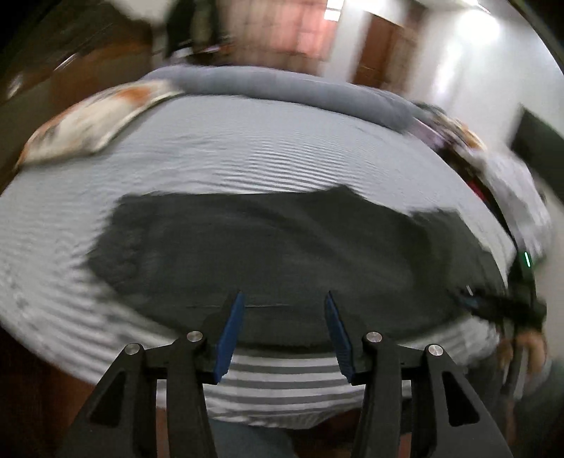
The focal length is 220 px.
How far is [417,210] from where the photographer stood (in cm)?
40.0

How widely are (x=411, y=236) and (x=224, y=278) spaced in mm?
312

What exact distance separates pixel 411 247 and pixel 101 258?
441mm

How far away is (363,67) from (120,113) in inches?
141.15

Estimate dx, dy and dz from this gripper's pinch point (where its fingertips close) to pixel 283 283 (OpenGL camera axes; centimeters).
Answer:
(0.3, -1.2, -9.1)

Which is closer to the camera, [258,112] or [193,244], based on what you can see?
[193,244]

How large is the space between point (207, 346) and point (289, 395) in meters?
0.14

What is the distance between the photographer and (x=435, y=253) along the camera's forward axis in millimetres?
314

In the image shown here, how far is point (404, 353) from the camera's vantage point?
2.52 inches

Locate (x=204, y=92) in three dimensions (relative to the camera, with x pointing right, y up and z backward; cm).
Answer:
(-34.7, 65.3, -77.1)

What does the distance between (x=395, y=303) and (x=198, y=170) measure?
1.202ft

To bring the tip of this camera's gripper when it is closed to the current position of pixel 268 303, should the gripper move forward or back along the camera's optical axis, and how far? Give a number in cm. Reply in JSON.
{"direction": "forward", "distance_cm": 7.1}

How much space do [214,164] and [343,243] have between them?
26.3cm

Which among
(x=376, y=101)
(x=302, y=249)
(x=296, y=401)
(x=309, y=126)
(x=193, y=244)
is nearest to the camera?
(x=296, y=401)

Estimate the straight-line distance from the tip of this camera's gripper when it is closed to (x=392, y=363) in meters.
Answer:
0.08

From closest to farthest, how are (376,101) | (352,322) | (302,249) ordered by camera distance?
(352,322)
(302,249)
(376,101)

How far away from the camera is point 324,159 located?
467 mm

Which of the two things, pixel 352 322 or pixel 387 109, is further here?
pixel 387 109

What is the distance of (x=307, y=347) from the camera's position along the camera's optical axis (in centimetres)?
18.4

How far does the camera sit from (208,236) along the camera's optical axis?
23.2 cm

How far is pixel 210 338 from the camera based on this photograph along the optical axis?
2.76 inches

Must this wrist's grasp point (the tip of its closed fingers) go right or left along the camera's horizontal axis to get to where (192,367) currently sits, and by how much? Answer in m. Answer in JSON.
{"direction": "left", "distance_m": 0.027}

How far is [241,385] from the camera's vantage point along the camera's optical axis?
156mm

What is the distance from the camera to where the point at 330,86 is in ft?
2.80

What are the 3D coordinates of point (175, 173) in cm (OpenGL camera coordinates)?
(-18.2, 10.9, -33.0)

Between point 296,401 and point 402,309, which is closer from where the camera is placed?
point 296,401

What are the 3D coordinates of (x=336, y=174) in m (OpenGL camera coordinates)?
(0.114, 0.129, -0.424)
